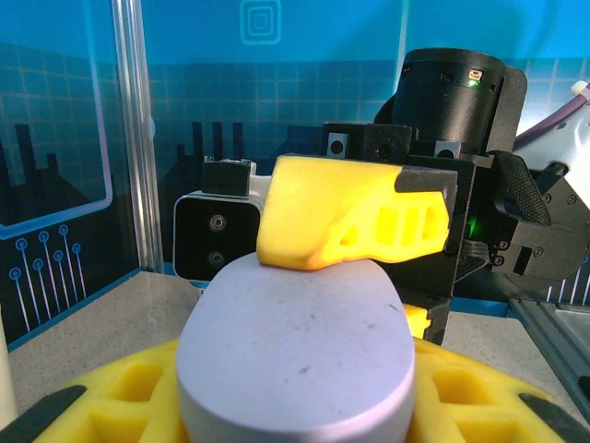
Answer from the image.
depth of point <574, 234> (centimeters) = 20
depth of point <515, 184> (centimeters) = 21
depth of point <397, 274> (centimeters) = 14
